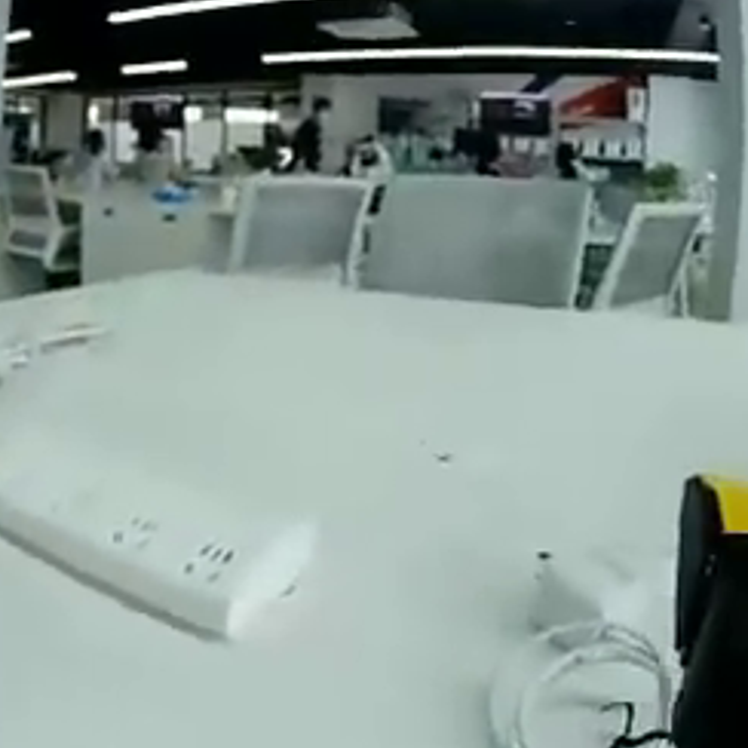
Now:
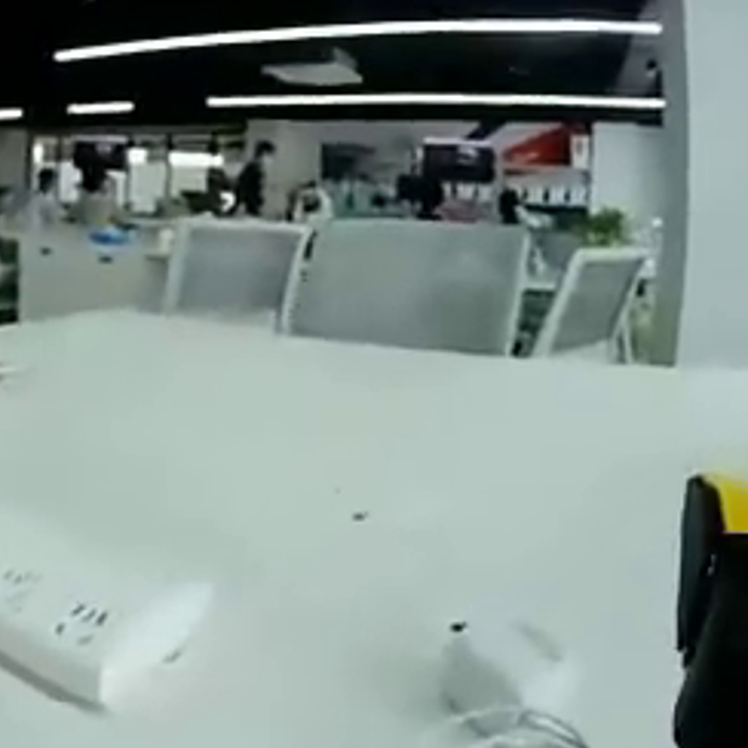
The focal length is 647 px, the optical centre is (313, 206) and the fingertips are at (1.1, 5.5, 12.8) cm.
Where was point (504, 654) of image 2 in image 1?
[585, 578]
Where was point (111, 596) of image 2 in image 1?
[234, 536]
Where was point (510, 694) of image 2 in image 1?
[591, 612]
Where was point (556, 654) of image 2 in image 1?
[629, 576]
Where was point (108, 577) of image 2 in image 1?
[224, 520]
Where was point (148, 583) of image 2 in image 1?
[264, 523]
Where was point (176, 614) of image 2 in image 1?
[289, 553]
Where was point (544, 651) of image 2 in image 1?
[618, 574]
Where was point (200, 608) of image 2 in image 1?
[308, 547]
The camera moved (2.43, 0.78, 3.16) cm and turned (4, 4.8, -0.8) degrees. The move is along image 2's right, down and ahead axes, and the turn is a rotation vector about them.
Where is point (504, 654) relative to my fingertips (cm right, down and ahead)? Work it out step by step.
Same point in image 1: (585, 578)
Lens distortion: too large to triangulate
Estimated depth ≈ 20.5 cm
Right of the camera ≈ 7.7 cm
Down from the camera ≈ 18.0 cm
From the fingertips = (right, down, depth) - fingertips = (7.7, 18.0, 20.5) - (1.1, 5.5, 12.8) = (6.6, 12.5, 7.7) cm
Between the fingers? no
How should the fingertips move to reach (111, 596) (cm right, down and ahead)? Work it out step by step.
Same point in image 1: (234, 536)
Lens distortion: too large to triangulate
Estimated depth ≈ 24.3 cm
Right of the camera ≈ -9.1 cm
Down from the camera ≈ 17.6 cm
From the fingertips = (right, down, depth) - fingertips = (-9.1, 17.6, 24.3) - (1.1, 5.5, 12.8) = (-10.2, 12.1, 11.5) cm
Between the fingers? no
